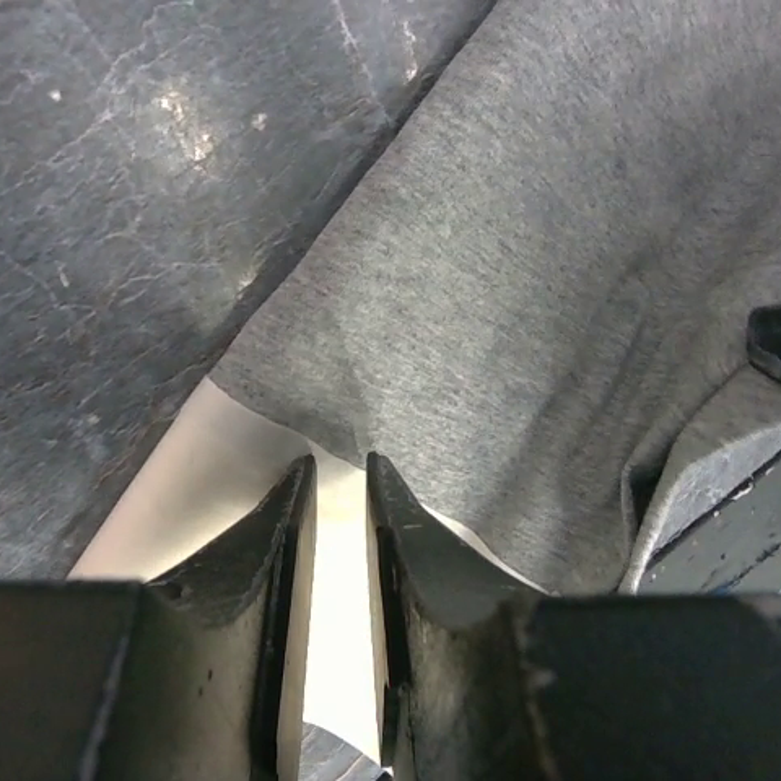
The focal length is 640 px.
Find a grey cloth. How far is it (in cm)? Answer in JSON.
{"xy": [516, 313], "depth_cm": 16.5}
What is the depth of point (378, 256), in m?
0.139
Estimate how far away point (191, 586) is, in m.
0.078
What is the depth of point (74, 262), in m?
0.109
